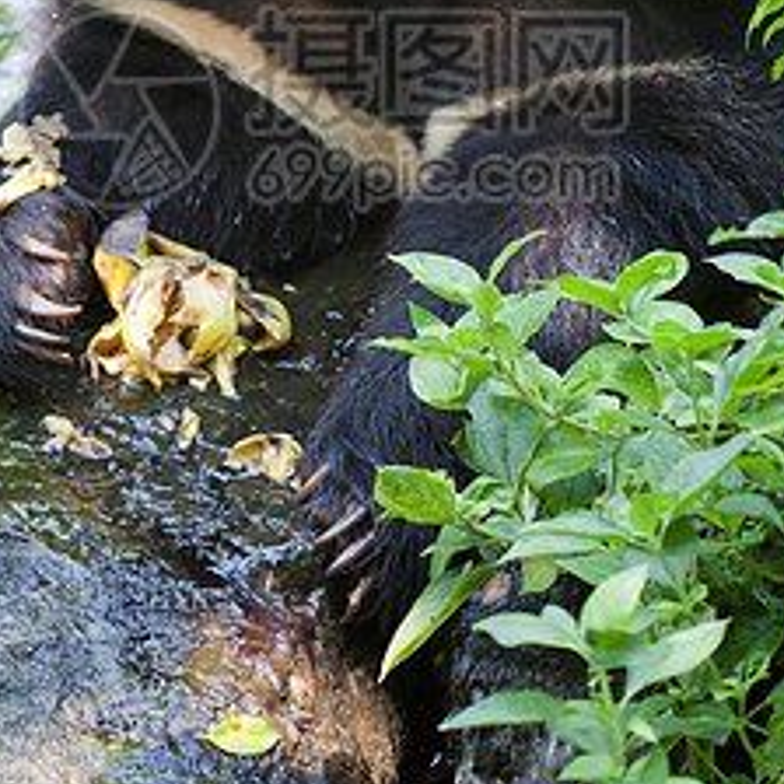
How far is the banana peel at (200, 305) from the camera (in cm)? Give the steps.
Edge pixels: (92, 338), (290, 337)
Actual span ≈ 28.1 cm
Apparent span = sqrt((290 - 92)^2 + (338 - 337)^2) = 198 px
Focal length ≈ 2400 px
Depth = focal length * actual span / apparent span = 2400 * 28.1 / 198 = 340.6 cm
